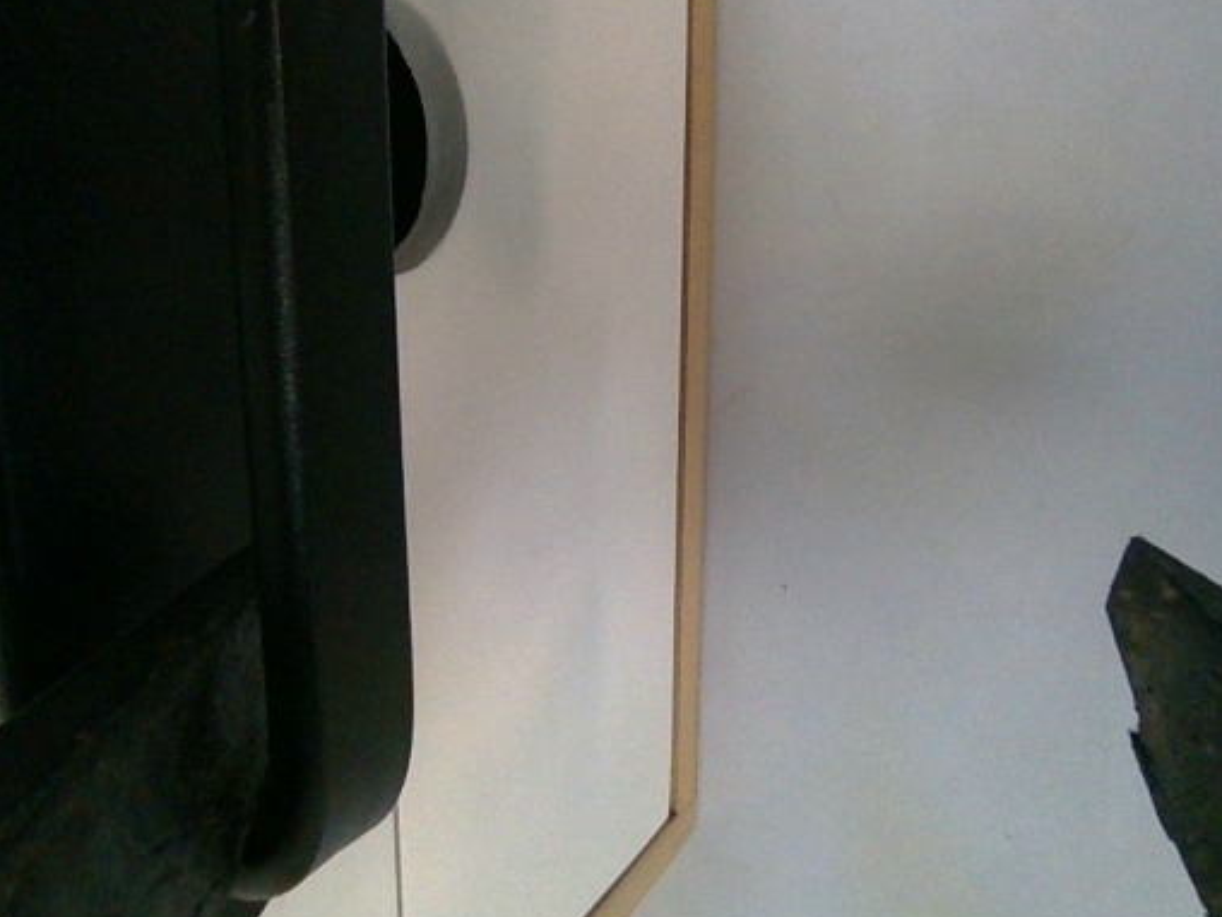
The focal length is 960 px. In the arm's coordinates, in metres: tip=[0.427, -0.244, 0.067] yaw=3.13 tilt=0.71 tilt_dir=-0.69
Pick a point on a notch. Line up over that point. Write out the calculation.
Notch: pixel (429, 140)
Where the gripper would land: (979, 445)
Gap right in the image ~ -0.059 m
Gap up in the image ~ 0.052 m
Image right, in the arm's axes = (cos(yaw), sin(yaw)) = (cos(3.13), sin(3.13)) = (-1.000, 0.012)
Image up, in the arm's axes = (-sin(yaw), cos(yaw)) = (-0.012, -1.000)
Move = gap right * image right + gap up * image up = -0.059 * (-1.000, 0.012) + 0.052 * (-0.012, -1.000) = (0.058, -0.053) m
Goal = tip + move = (0.427, -0.244) + (0.058, -0.053) = (0.485, -0.297) m
Distance to move = sqrt(0.058**2 + (-0.053)**2) = 0.079 m
Lined up before moving (within 0.02 m)? 0.079 >= 0.02, so no
